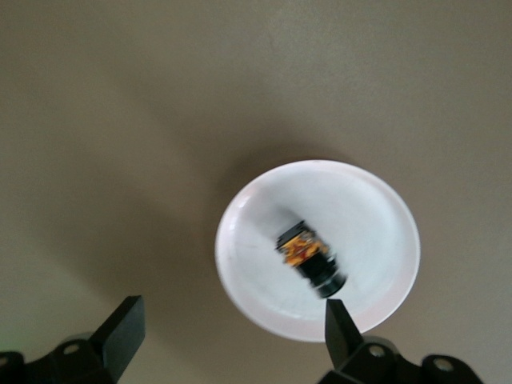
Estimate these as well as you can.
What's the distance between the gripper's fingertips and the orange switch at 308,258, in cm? 12.3 cm
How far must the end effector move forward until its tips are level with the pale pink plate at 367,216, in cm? 12.1 cm
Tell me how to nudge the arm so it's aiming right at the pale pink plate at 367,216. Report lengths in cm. 11.2 cm right; 2.5 cm up
